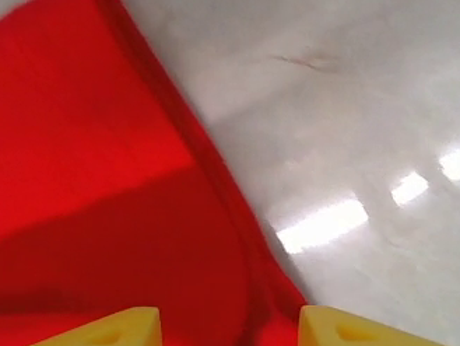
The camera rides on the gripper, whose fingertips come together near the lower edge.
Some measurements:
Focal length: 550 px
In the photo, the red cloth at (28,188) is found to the left of the gripper.
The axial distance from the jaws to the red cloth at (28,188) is 5.3 cm.
